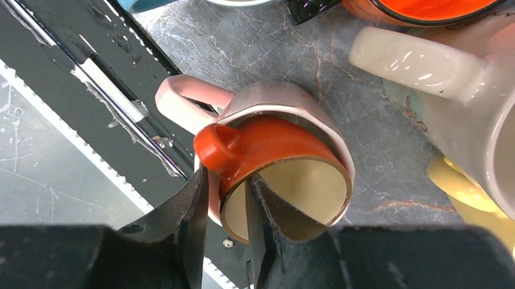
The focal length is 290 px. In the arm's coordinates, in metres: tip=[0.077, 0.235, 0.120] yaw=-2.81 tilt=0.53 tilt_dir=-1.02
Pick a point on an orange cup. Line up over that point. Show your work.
Orange cup: at (269, 147)
Going straight down, the gripper lands at: (226, 174)
Offset right in the image ≈ 0.021 m
Offset up in the image ≈ 0.020 m
Image right, in the arm's axes = (cos(yaw), sin(yaw)) = (cos(-2.81), sin(-2.81)) = (-0.946, -0.326)
Image up, in the arm's axes = (-sin(yaw), cos(yaw)) = (0.326, -0.946)
Move = offset right * image right + offset up * image up = 0.021 * (-0.946, -0.326) + 0.020 * (0.326, -0.946) = (-0.013, -0.026) m
New position = tip + move = (0.077, 0.235) + (-0.013, -0.026) = (0.064, 0.209) m
Length of the move = sqrt((-0.013)^2 + (-0.026)^2) = 0.029 m
Lined up already (within 0.02 m)? 0.029 >= 0.02, so no
